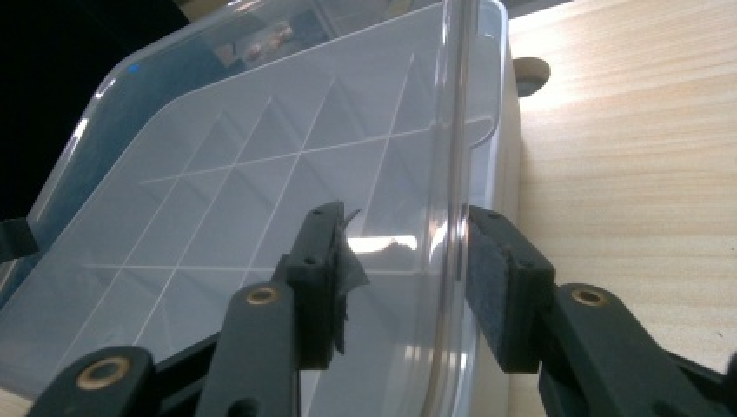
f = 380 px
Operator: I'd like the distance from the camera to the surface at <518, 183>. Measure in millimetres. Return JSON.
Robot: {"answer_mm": 220}
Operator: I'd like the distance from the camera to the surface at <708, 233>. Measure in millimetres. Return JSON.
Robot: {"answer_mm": 165}
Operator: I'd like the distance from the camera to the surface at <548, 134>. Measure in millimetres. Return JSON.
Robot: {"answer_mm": 234}
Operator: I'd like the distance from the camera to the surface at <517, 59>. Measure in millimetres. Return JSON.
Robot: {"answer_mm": 290}
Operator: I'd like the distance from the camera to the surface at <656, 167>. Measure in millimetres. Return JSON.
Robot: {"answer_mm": 192}
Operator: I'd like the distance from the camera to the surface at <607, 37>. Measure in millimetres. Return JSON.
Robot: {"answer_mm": 259}
